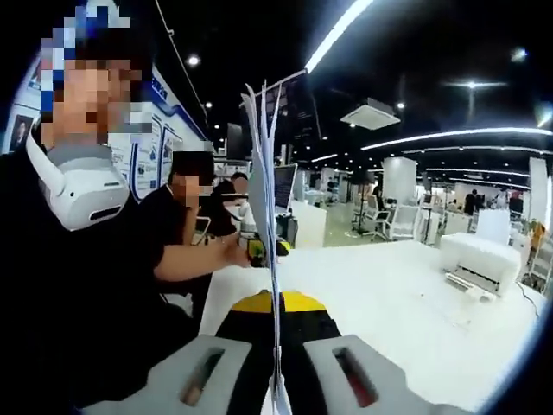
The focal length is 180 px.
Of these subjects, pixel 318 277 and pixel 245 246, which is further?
pixel 318 277

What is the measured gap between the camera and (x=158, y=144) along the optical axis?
2127mm

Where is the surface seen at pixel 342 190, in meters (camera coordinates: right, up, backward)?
(1.954, 0.575, -5.197)

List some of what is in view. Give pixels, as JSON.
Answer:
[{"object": "white printer", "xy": [480, 257]}]

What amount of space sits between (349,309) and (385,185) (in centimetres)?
619.4

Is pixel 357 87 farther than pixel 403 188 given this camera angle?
No

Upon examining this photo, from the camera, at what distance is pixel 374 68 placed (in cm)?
170.7

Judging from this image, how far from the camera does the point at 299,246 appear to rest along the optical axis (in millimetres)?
2327

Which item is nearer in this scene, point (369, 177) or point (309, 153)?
point (369, 177)

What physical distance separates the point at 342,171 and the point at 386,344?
18.410 feet

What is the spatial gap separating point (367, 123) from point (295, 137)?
316.7 centimetres

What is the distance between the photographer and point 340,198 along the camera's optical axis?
522.9 cm

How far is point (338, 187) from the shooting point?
5.229 m

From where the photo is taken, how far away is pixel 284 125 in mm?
864

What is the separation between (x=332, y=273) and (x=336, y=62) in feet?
8.685

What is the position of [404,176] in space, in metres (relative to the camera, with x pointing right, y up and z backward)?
(4.352, 1.128, -5.043)

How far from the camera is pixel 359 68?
1817 mm

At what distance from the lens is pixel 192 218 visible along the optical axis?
0.908 meters
